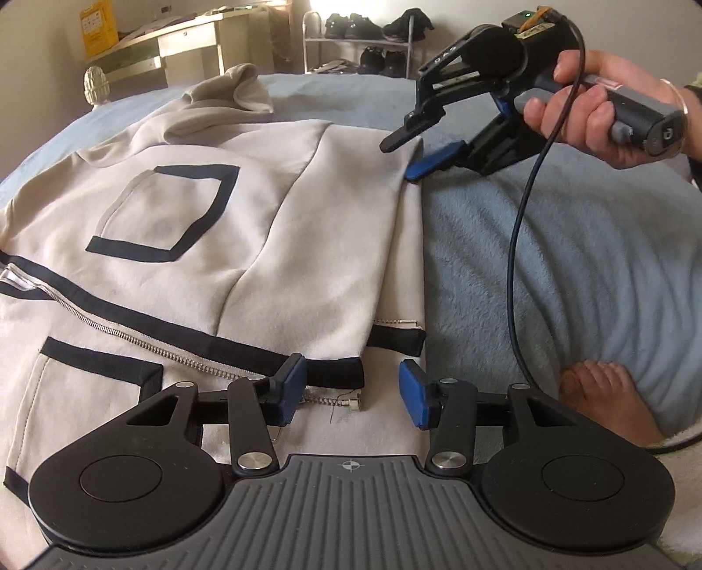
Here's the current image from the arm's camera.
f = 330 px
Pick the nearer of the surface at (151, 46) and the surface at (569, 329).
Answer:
The surface at (569, 329)
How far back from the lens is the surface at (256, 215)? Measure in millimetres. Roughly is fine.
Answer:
238 mm
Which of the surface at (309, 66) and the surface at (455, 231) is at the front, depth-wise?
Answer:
The surface at (455, 231)
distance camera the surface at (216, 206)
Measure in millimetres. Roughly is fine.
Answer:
247 mm
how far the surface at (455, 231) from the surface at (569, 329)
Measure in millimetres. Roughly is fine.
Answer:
129 mm
